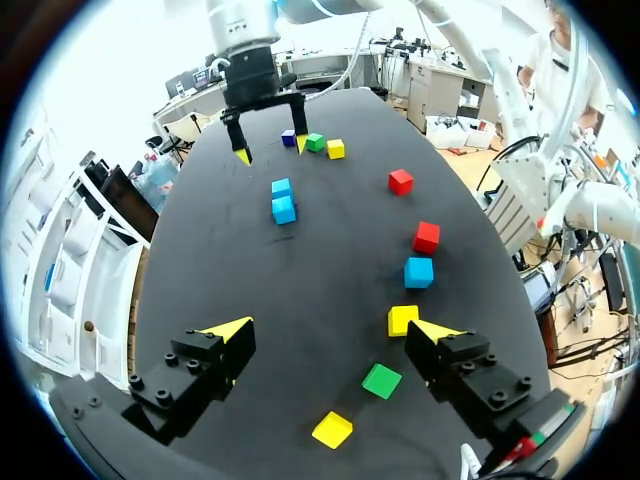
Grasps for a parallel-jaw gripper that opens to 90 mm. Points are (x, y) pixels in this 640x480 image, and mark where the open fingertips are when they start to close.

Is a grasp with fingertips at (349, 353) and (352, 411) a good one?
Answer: No

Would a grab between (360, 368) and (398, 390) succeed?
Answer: Yes

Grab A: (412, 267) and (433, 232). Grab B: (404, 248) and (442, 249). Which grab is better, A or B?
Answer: B

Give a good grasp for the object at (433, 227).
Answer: [[406, 236], [440, 245]]

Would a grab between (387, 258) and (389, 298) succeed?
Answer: No

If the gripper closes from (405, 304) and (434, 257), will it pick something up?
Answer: Yes

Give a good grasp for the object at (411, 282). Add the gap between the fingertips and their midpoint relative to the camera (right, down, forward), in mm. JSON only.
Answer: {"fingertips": [[395, 275], [434, 278]], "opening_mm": 55, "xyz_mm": [112, 42, 258]}

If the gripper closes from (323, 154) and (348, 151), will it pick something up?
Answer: Yes

